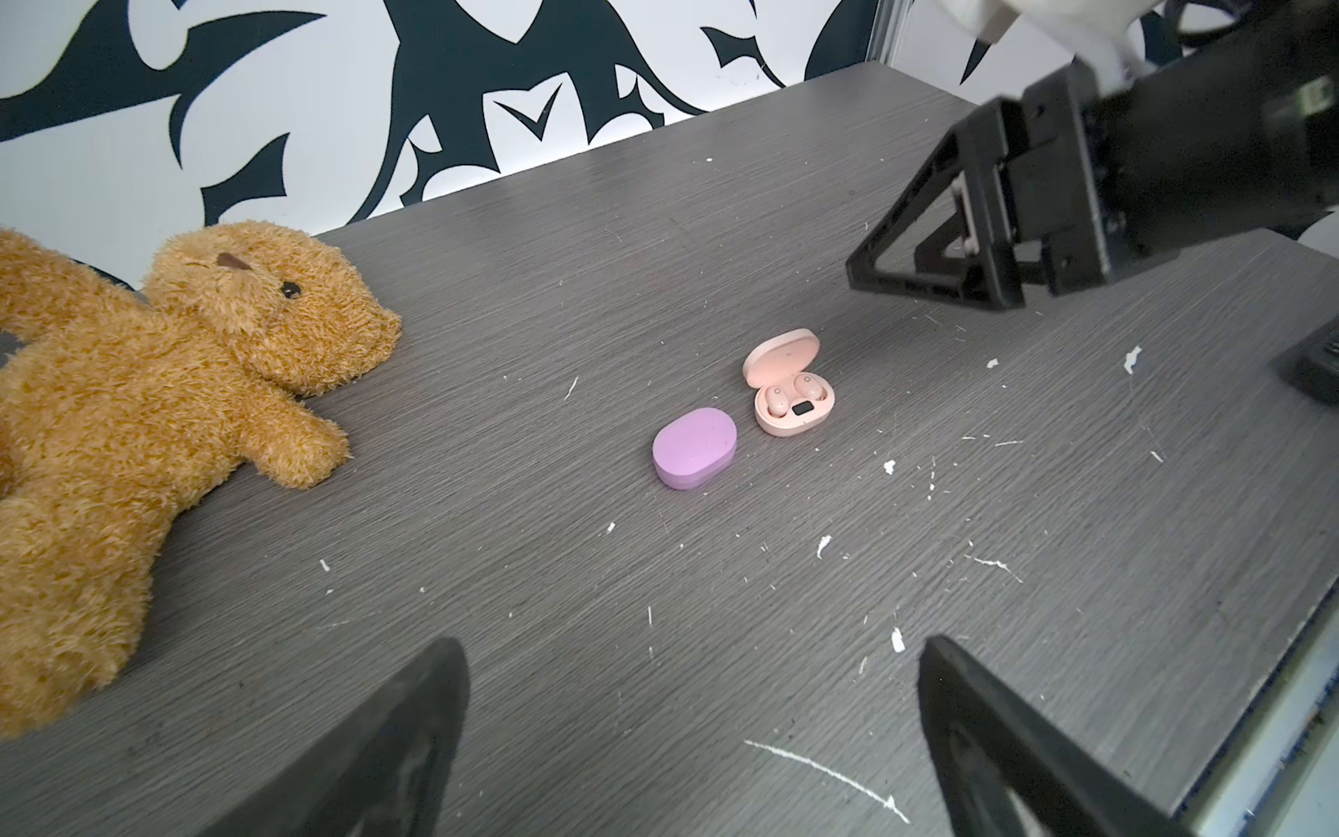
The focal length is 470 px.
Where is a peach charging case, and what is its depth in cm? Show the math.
Position in the image: (788, 353)
Opposite edges: (775, 337), (802, 431)
Apparent size = √((802 − 775)² + (431 − 337)²) = 98 px
Real size ≈ 6.4 cm
Depth = focal length × real size / apparent size = 470 × 6.4 / 98 = 30.7 cm
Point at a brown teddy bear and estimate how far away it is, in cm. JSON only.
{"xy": [150, 393], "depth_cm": 28.1}
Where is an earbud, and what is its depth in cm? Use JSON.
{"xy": [778, 405], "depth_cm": 33.2}
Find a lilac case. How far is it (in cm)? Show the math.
Position in the image: (694, 443)
Opposite edges: (657, 471), (734, 424)
Apparent size = √((734 − 657)² + (471 − 424)²) = 90 px
Real size ≈ 6.1 cm
Depth = focal length × real size / apparent size = 470 × 6.1 / 90 = 31.9 cm
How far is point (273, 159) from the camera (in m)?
0.479
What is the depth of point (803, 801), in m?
0.222
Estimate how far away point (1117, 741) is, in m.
0.233
